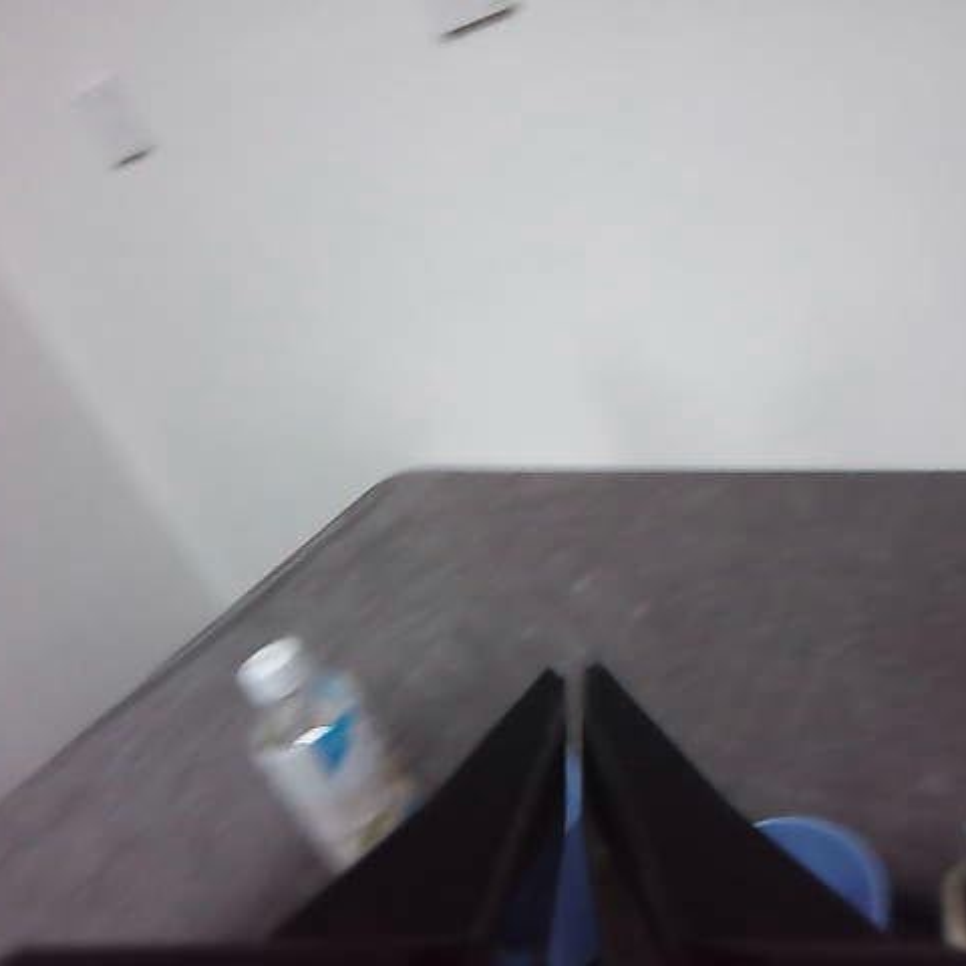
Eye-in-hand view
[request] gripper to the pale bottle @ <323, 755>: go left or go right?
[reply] left
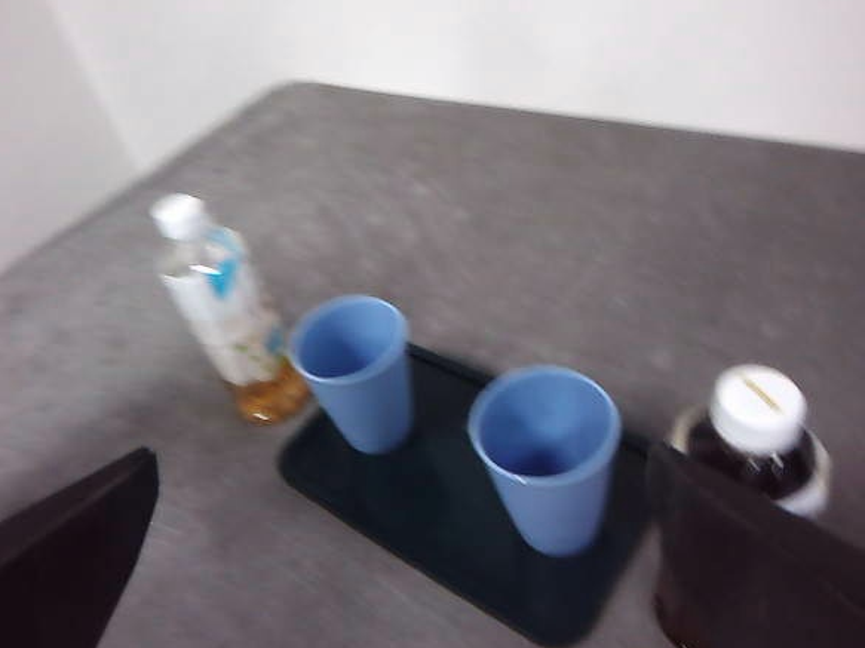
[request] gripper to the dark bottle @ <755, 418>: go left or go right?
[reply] right
